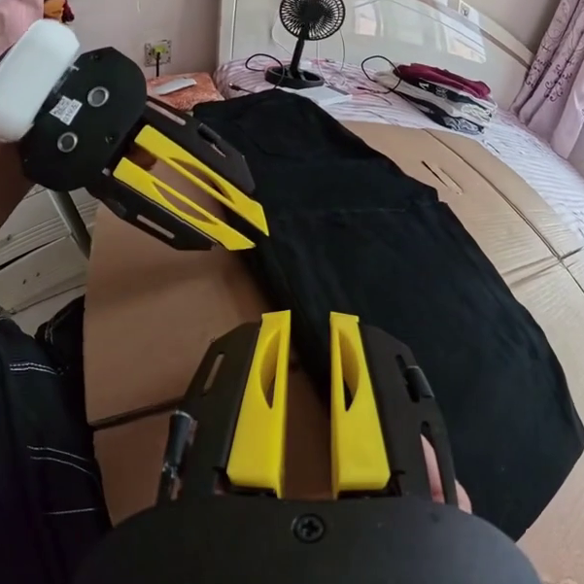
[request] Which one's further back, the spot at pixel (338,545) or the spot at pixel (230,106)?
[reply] Between the spot at pixel (230,106) and the spot at pixel (338,545), the one that lies farther from the camera is the spot at pixel (230,106).
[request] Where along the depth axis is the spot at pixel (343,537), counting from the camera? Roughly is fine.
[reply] The range from the camera to the spot at pixel (343,537) is 90 millimetres.
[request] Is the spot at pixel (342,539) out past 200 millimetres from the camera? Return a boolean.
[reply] false
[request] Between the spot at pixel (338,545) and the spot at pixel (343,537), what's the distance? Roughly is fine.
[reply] Between the spot at pixel (338,545) and the spot at pixel (343,537), the distance is 5 millimetres.
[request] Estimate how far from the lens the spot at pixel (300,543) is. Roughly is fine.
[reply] The distance between the lens and the spot at pixel (300,543) is 89 millimetres.
